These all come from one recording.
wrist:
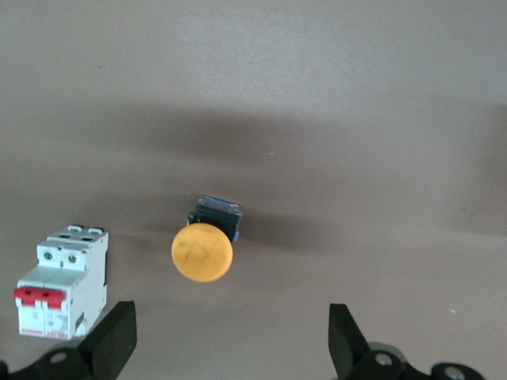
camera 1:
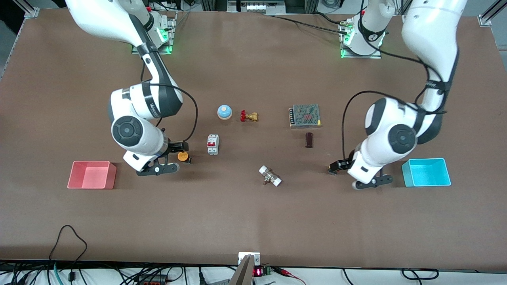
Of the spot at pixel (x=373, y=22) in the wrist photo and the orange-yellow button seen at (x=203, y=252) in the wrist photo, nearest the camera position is the orange-yellow button seen at (x=203, y=252) in the wrist photo.
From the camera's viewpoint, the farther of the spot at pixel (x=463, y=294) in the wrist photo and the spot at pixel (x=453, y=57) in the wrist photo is the spot at pixel (x=463, y=294) in the wrist photo.
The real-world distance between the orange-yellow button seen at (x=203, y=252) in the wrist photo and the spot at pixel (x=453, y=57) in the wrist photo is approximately 0.24 m.
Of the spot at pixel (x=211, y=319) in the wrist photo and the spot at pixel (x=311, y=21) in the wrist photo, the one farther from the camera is the spot at pixel (x=211, y=319) in the wrist photo.
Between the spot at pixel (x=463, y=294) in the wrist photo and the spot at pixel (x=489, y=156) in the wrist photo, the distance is 0.13 m.
